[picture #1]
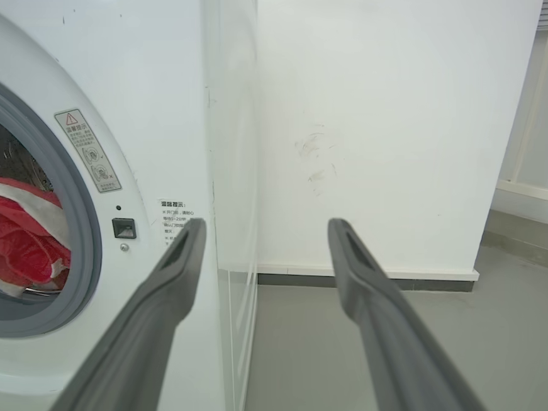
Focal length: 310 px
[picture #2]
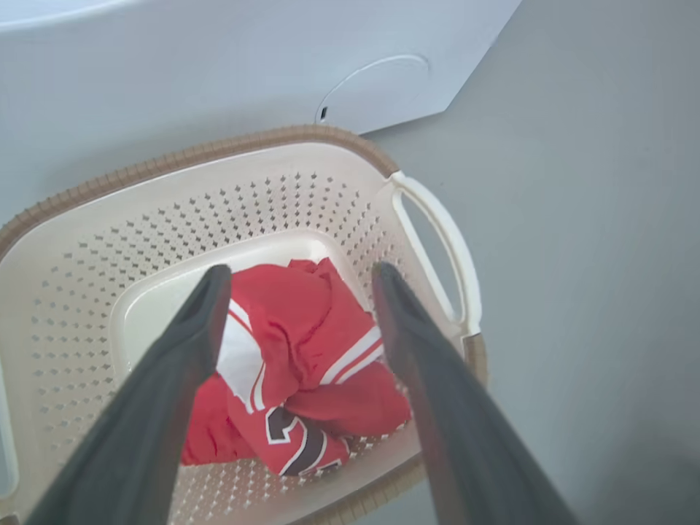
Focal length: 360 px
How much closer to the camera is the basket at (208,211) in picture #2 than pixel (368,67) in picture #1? 52 cm
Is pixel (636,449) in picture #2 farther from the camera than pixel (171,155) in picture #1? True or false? true
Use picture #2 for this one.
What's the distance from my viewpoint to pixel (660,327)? 42 cm
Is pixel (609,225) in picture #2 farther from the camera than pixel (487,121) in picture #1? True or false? false
